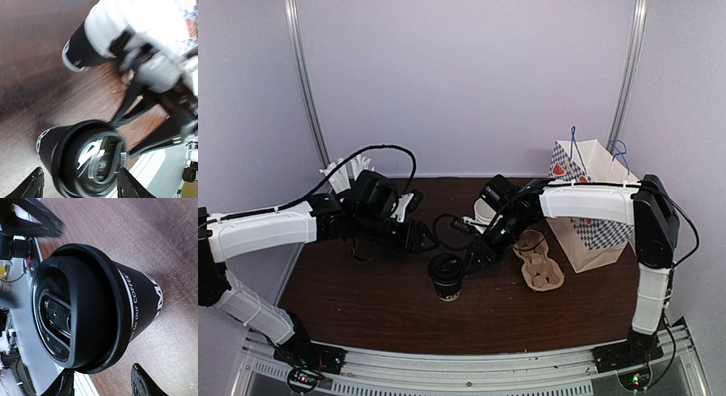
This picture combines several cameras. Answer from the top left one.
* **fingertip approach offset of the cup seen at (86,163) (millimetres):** 15
